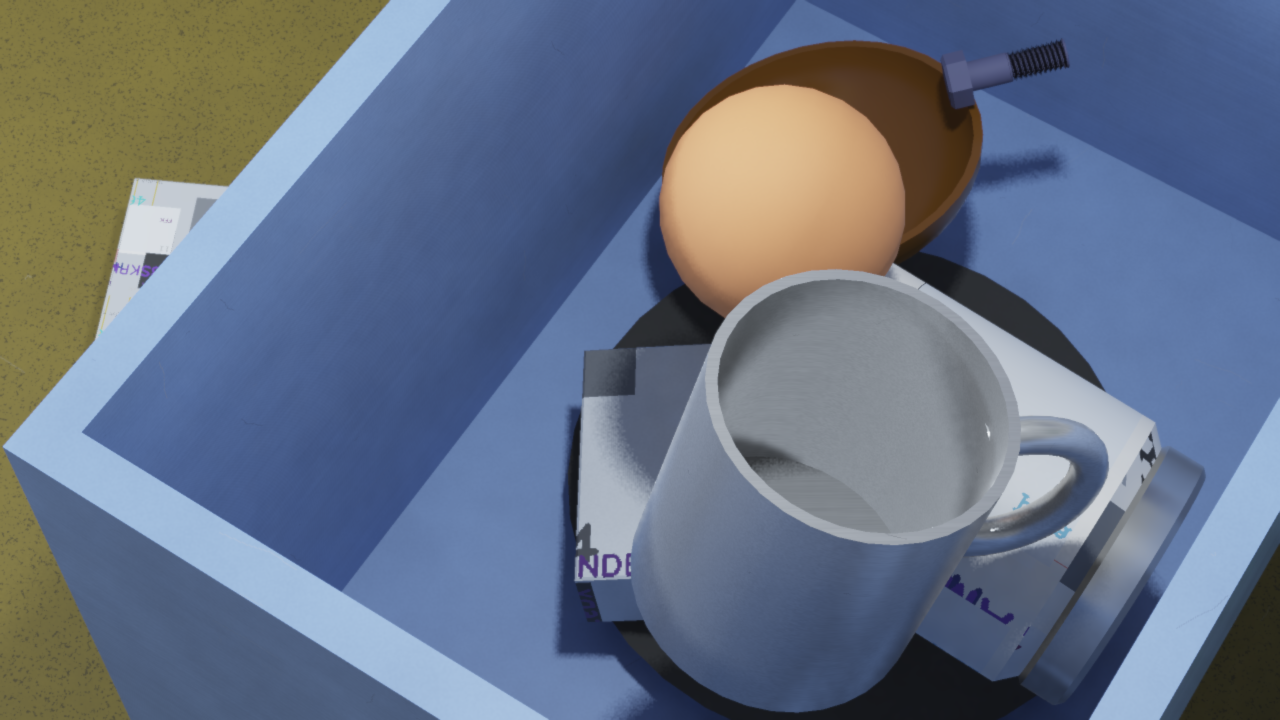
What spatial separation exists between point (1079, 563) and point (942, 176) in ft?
0.592

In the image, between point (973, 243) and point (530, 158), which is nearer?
point (530, 158)

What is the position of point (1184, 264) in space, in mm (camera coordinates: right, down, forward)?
(189, -33, 872)

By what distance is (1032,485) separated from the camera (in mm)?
682

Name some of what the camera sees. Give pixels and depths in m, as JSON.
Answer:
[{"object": "mug", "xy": [848, 450], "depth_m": 0.676}]

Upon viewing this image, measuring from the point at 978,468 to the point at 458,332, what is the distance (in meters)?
0.217

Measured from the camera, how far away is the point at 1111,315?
86.1 cm

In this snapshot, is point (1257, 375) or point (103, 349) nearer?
point (103, 349)

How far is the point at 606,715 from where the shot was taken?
78.8cm

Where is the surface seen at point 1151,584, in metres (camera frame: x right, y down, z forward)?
(0.166, 0.073, 0.811)

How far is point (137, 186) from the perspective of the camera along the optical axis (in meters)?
0.856

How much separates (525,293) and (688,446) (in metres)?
0.227

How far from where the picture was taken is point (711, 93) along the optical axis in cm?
84.0

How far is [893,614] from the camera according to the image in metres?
0.612

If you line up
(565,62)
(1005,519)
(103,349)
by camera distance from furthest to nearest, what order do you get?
(565,62)
(1005,519)
(103,349)

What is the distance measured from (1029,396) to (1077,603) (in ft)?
0.192

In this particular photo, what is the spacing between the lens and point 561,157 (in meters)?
0.789

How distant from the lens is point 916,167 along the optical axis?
2.714ft
